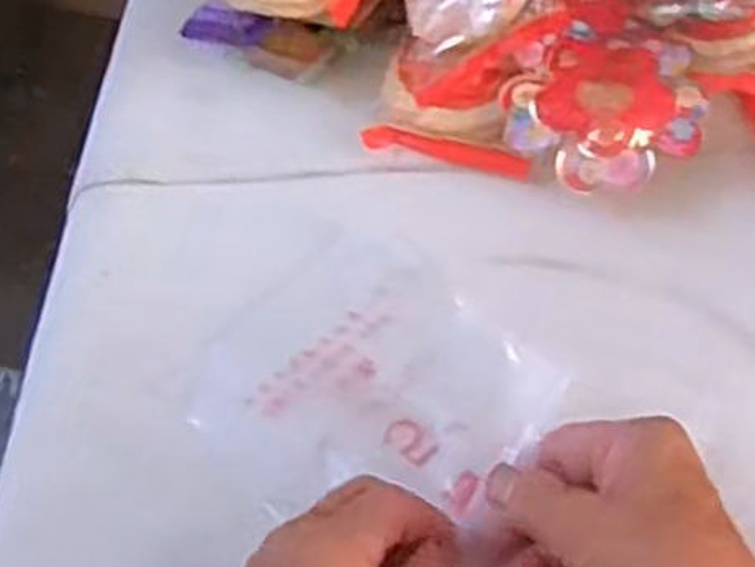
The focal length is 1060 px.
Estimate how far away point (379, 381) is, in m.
0.445
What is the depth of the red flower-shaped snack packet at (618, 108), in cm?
52.1
